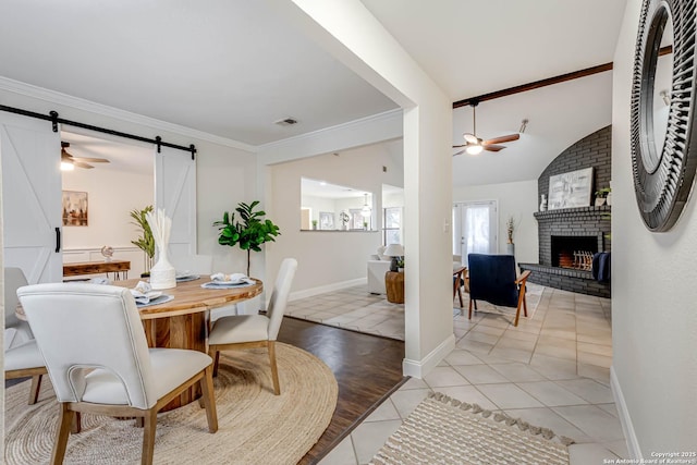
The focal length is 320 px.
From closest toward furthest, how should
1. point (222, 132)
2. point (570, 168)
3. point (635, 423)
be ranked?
point (635, 423)
point (222, 132)
point (570, 168)

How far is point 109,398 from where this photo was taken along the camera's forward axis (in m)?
1.44

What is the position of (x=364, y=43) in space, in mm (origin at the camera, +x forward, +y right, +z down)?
(1879, 93, -1121)

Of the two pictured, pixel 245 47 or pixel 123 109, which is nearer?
pixel 245 47

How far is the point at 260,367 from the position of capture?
270 centimetres

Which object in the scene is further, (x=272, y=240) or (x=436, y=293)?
(x=272, y=240)

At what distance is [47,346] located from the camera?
1372 mm

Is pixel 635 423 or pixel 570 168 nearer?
pixel 635 423

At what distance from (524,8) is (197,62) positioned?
7.63 ft

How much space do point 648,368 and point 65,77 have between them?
4413 millimetres

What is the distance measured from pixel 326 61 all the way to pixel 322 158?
344 cm

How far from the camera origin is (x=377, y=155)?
24.5ft

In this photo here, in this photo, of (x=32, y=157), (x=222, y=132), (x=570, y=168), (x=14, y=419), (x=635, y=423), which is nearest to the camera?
(x=635, y=423)

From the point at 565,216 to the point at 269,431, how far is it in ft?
21.2

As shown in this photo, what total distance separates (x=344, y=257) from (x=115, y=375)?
16.9 feet

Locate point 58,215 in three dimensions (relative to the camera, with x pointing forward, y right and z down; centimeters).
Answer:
(308, -281, -17)

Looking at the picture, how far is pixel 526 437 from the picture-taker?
1.77m

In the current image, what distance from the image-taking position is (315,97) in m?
3.14

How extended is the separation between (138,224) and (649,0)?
768 centimetres

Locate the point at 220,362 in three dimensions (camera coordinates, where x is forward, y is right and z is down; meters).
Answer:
(2.83, -1.14, 1.15)

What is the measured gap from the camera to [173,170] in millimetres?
3955

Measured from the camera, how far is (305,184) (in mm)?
7781

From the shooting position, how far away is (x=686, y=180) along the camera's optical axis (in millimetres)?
893
